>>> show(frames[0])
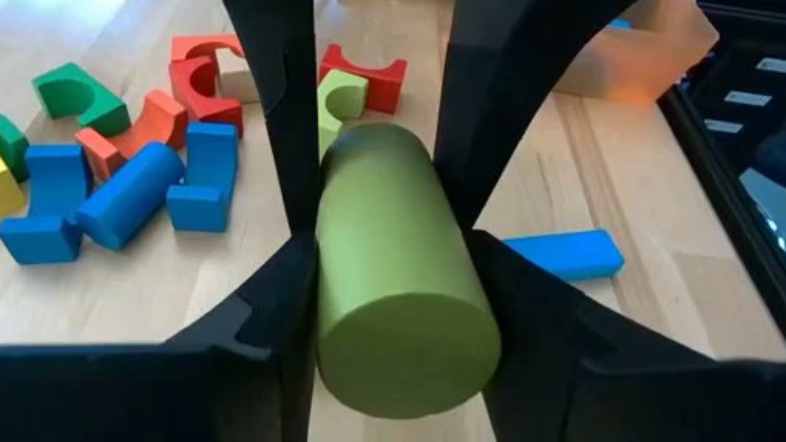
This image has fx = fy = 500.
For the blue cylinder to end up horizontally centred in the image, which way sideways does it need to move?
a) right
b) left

a

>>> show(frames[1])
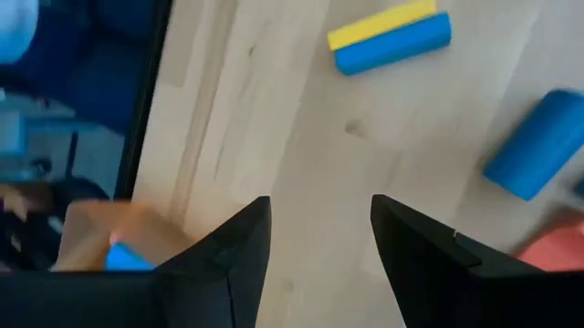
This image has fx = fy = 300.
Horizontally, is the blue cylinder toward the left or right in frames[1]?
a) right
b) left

a

